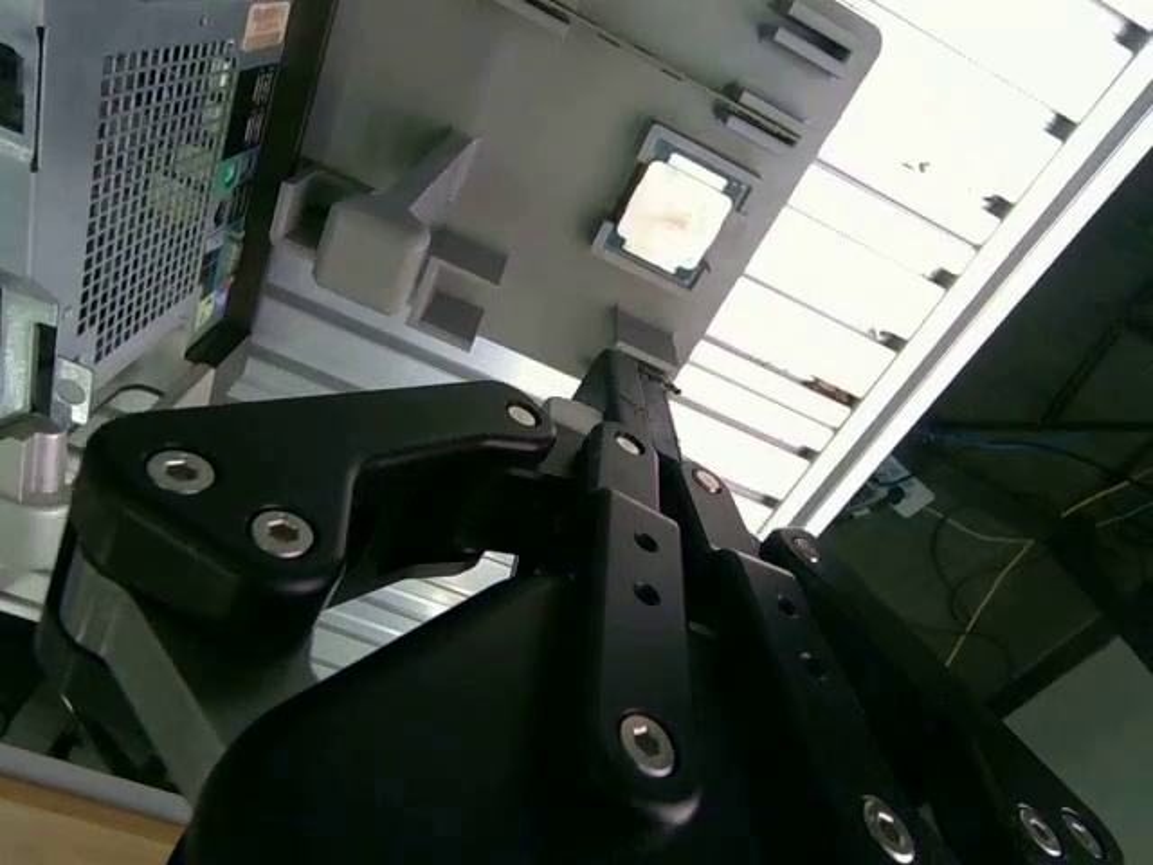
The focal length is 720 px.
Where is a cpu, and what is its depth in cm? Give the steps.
Position in the image: (671, 213)
Edges: (649, 266), (705, 149)
Span in the image = sqrt((705 - 649)^2 + (266 - 149)^2) = 130 px
Physical span: about 5.7 cm
Depth = focal length * physical span / span in the image = 720 * 5.7 / 130 = 31.6 cm
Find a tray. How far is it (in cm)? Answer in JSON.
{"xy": [541, 109], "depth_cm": 31.9}
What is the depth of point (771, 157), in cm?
32.5
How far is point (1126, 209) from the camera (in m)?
1.107
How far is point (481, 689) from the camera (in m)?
0.069
